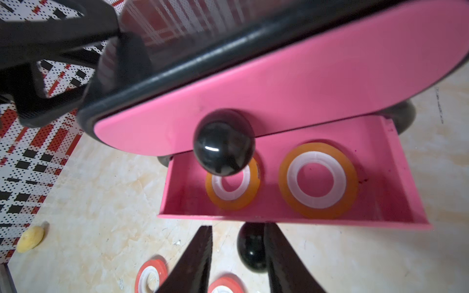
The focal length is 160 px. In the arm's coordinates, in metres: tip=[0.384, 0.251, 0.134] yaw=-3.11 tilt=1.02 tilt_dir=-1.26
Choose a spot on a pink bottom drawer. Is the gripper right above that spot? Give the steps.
Pink bottom drawer: pixel (388, 203)
Going straight down, the gripper lands at: (278, 239)
Gap right in the picture ≈ 0.087 m
Gap up in the picture ≈ 0.018 m
Picture right, in the arm's axes = (cos(yaw), sin(yaw)) = (cos(-3.11), sin(-3.11)) = (-1.000, -0.032)
Picture up, in the arm's axes = (-sin(yaw), cos(yaw)) = (0.032, -1.000)
Move = gap right * picture right + gap up * picture up = 0.087 * (-1.000, -0.032) + 0.018 * (0.032, -1.000) = (-0.086, -0.021) m
New position = tip + move = (0.384, 0.251) + (-0.086, -0.021) = (0.298, 0.230) m
Length of the move = sqrt((-0.086)^2 + (-0.021)^2) = 0.089 m
Lined up (within 0.02 m)? 0.089 >= 0.02, so no
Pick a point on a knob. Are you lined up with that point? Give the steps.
Knob: pixel (223, 136)
Going straight down, the gripper lands at: (278, 239)
Gap right in the picture ≈ 0.014 m (measured parallel to the ground, though from here the point appears left of the landing spot)
Gap up in the picture ≈ 0.036 m
Picture right, in the arm's axes = (cos(yaw), sin(yaw)) = (cos(-3.11), sin(-3.11)) = (-1.000, -0.032)
Picture up, in the arm's axes = (-sin(yaw), cos(yaw)) = (0.032, -1.000)
Move = gap right * picture right + gap up * picture up = 0.014 * (-1.000, -0.032) + 0.036 * (0.032, -1.000) = (-0.013, -0.036) m
New position = tip + move = (0.384, 0.251) + (-0.013, -0.036) = (0.371, 0.215) m
Length of the move = sqrt((-0.013)^2 + (-0.036)^2) = 0.038 m
Lined up (within 0.02 m)? 0.038 >= 0.02, so no
